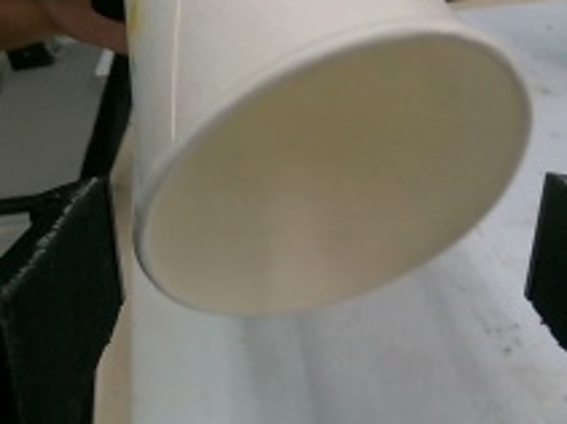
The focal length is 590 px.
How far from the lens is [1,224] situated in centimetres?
147.2

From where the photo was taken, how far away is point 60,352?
3.24 inches

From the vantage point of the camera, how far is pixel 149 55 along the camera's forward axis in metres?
0.094

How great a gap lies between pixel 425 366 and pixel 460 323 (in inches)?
1.08

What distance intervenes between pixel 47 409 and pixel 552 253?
88 millimetres

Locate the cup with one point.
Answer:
[329,175]

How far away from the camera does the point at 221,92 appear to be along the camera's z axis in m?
0.073

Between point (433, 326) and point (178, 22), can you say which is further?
point (433, 326)

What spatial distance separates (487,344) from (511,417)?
33mm

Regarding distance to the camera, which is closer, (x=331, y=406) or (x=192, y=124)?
(x=192, y=124)

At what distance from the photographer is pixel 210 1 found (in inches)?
3.33

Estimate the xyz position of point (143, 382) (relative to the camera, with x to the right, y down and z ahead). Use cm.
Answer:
(-5.4, 6.6, 22.1)

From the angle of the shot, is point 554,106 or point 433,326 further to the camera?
point 554,106

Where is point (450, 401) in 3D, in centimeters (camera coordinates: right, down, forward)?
(5.9, 6.7, 20.3)

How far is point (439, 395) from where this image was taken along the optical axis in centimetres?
20.6

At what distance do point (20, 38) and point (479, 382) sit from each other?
0.274 m

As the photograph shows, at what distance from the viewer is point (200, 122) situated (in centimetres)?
7.3

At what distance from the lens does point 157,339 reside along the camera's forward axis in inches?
9.38
